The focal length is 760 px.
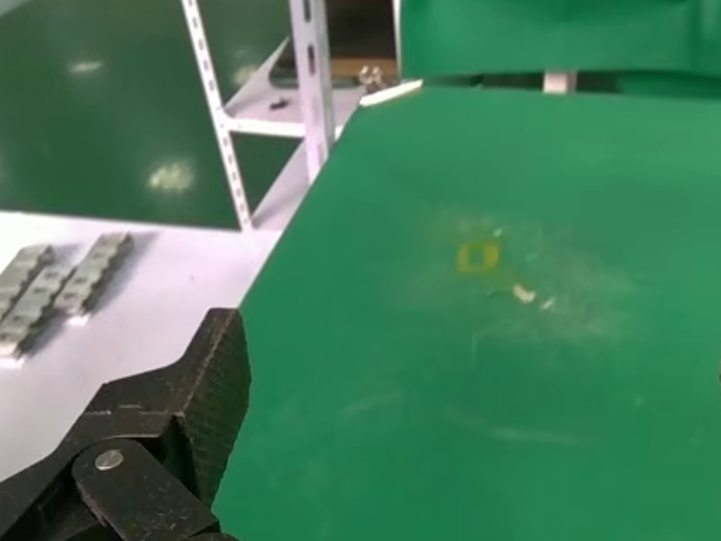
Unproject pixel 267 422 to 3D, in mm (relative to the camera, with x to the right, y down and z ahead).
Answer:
(-56, 94, 469)

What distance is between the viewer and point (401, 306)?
544mm

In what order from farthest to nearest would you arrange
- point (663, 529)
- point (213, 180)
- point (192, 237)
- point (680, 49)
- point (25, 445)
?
1. point (213, 180)
2. point (680, 49)
3. point (192, 237)
4. point (25, 445)
5. point (663, 529)

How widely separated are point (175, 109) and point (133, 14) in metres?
1.09

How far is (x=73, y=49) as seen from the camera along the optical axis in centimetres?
337.4

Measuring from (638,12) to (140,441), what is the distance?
147.2 cm

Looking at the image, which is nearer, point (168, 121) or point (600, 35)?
point (600, 35)

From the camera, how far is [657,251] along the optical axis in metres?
0.57

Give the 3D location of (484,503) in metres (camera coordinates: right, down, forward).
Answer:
(0.069, 0.129, 0.409)

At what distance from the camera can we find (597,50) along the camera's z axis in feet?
4.72

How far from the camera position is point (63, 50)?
3.36 metres

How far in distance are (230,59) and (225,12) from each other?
0.56 m

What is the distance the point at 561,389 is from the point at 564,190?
23.5cm

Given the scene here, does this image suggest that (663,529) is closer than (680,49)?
Yes

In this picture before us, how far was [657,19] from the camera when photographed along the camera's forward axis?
1374 millimetres

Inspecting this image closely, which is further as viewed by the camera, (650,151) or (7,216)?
(7,216)

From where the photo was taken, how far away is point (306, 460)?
443mm

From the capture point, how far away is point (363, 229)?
2.046 ft

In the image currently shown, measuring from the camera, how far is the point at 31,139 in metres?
2.74

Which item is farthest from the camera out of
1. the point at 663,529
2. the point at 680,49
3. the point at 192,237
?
the point at 680,49

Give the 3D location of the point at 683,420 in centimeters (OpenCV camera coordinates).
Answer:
(19.7, 9.2, 44.0)

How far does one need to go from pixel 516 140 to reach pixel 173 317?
371 millimetres

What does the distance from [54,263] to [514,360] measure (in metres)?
0.54
